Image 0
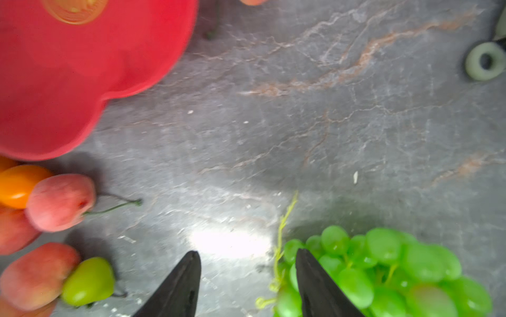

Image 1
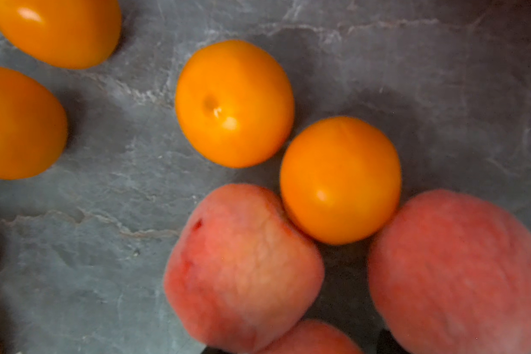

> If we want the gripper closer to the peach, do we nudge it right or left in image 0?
Left.
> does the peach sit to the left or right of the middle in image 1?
Right.
